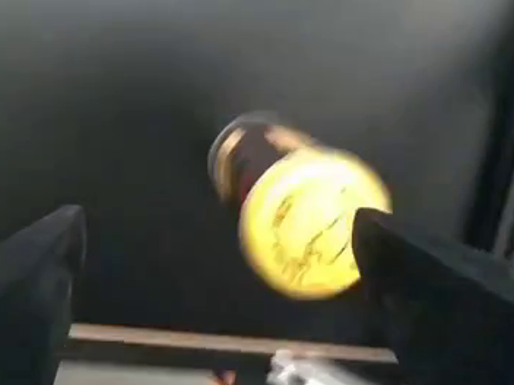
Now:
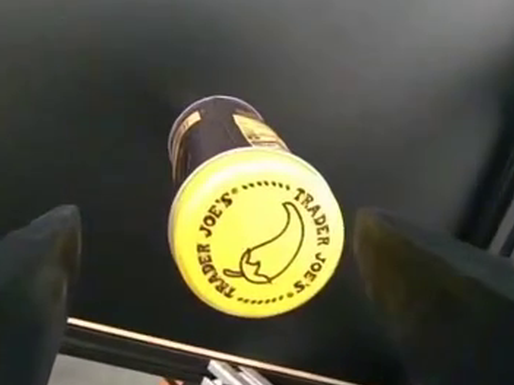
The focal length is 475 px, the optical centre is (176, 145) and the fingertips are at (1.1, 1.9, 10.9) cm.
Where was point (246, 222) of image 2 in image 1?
[305, 219]
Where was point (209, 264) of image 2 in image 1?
[280, 259]
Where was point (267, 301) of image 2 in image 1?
[332, 280]
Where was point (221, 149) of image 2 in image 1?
[274, 159]
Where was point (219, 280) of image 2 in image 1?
[289, 271]
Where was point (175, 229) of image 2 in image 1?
[250, 232]
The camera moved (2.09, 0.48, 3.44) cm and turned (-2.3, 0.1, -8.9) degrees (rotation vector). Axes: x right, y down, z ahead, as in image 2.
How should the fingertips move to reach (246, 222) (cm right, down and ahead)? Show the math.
In image 1: (305, 219)
Lens distortion: small
With the camera's turn undone = (305, 219) rotated by (2.3, -0.1, 8.9) degrees = (292, 218)
Shift in x = 292 − 246 = 46 px
Pixels from centre = 292 − 176 = 116 px
Depth = (focal length × move right − pixels from centre × move ahead) / shift = (475 × 2.09 − 116 × 3.44) / 46 = (992.75 − 399.04) / 46 = 593.71 / 46 = 12.9 cm
Right of the camera = (x − centre x) × depth / focal length = (246 − 176) × 12.9 / 475 = 1.9 cm
Down from the camera = (y − centre y) × depth / focal length = (222 − 145) × 12.9 / 475 = 2.1 cm
From the fingertips = (right, down, depth) − fingertips = (1.9, 2.1, 12.9) − (1.1, 1.9, 10.9) = (0.8, 0.2, 2.0) cm
Would the fingertips close on that exact spot? no
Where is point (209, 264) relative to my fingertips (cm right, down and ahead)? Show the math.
In image 1: (280, 259)
Lens distortion: small
With the camera's turn undone = (280, 259) rotated by (2.3, -0.1, 8.9) degrees = (261, 254)
Shift in x = 261 − 209 = 52 px
Pixels from centre = 261 − 176 = 85 px
Depth = (focal length × move right − pixels from centre × move ahead) / shift = (475 × 2.09 − 85 × 3.44) / 52 = (992.75 − 292.4) / 52 = 700.35 / 52 = 13.5 cm
Right of the camera = (x − centre x) × depth / focal length = (209 − 176) × 13.5 / 475 = 0.9 cm
Down from the camera = (y − centre y) × depth / focal length = (264 − 145) × 13.5 / 475 = 3.4 cm
From the fingertips = (right, down, depth) − fingertips = (0.9, 3.4, 13.5) − (1.1, 1.9, 10.9) = (-0.2, 1.5, 2.6) cm
Would the fingertips close on that exact spot? no
